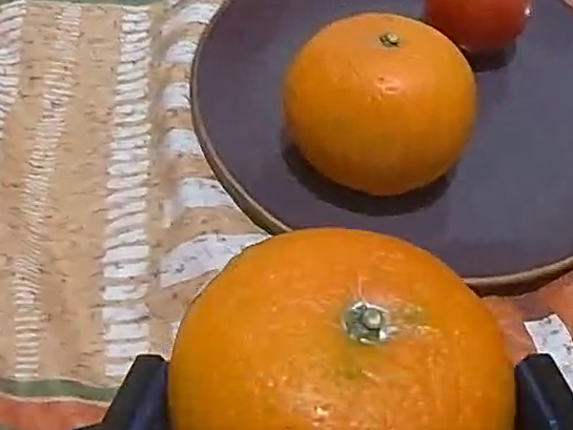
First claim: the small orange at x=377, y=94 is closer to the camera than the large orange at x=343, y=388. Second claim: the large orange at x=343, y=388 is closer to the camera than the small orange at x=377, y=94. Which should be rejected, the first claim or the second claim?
The first claim.
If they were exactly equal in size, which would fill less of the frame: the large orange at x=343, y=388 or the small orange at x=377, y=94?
The small orange.
